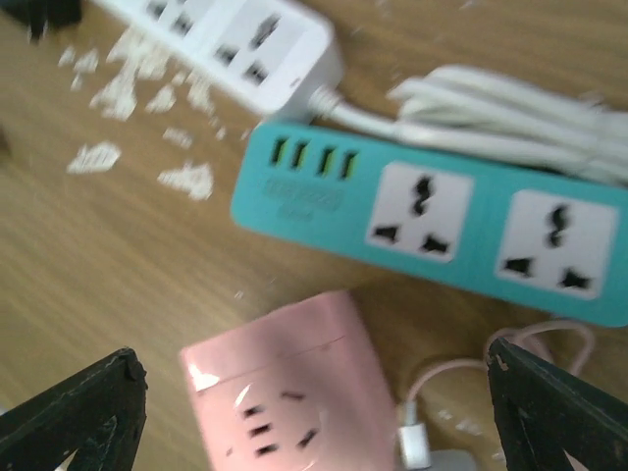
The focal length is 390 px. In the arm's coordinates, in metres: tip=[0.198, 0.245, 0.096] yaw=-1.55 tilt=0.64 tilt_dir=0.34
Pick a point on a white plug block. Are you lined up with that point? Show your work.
White plug block: pixel (269, 51)
Where the gripper would land if lowered straight down: (337, 352)
Gap right in the picture ~ -0.033 m
Gap up in the picture ~ 0.126 m
Picture right, in the arm's axes = (cos(yaw), sin(yaw)) = (cos(-1.55), sin(-1.55)) = (0.021, -1.000)
Picture up, in the arm's axes = (-sin(yaw), cos(yaw)) = (1.000, 0.021)
Move = gap right * picture right + gap up * picture up = -0.033 * (0.021, -1.000) + 0.126 * (1.000, 0.021) = (0.125, 0.036) m
Goal = tip + move = (0.198, 0.245) + (0.125, 0.036) = (0.323, 0.281) m
Distance to move = sqrt(0.125**2 + 0.036**2) = 0.130 m
Lined up (within 0.02 m)? 0.130 >= 0.02, so no
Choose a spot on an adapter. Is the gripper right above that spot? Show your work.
Adapter: pixel (288, 392)
Where the gripper would land if lowered straight down: (337, 352)
Gap right in the picture ~ -0.015 m
Gap up in the picture ~ -0.014 m
Picture right, in the arm's axes = (cos(yaw), sin(yaw)) = (cos(-1.55), sin(-1.55)) = (0.021, -1.000)
Picture up, in the arm's axes = (-sin(yaw), cos(yaw)) = (1.000, 0.021)
Move = gap right * picture right + gap up * picture up = -0.015 * (0.021, -1.000) + (-0.014) * (1.000, 0.021) = (-0.014, 0.015) m
Goal = tip + move = (0.198, 0.245) + (-0.014, 0.015) = (0.184, 0.260) m
Distance to move = sqrt((-0.014)**2 + 0.015**2) = 0.021 m
Lined up (within 0.02 m)? 0.021 >= 0.02, so no
